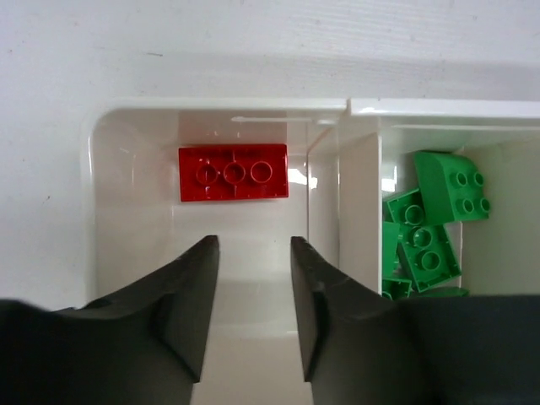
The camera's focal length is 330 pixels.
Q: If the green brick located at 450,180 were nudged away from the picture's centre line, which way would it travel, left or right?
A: right
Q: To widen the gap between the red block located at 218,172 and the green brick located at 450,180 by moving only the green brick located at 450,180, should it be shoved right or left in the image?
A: right
